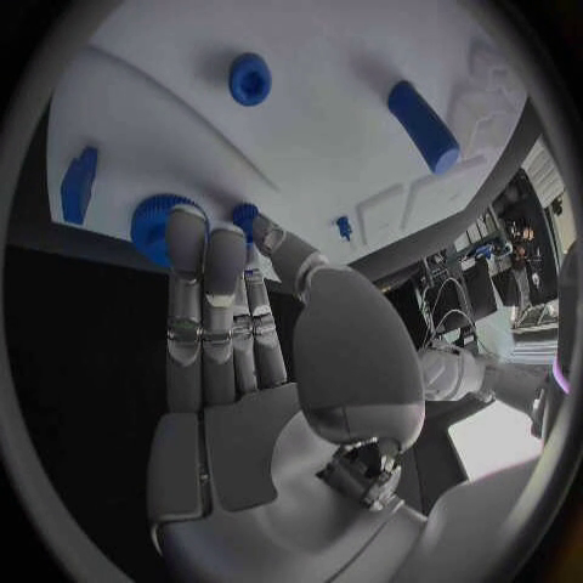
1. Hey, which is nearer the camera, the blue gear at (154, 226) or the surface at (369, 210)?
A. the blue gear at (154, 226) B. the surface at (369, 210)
A.
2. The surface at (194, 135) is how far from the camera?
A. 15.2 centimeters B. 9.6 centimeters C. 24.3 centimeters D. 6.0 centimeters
D.
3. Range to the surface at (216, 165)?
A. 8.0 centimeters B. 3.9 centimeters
A.
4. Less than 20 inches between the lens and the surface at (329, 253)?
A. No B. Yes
B.
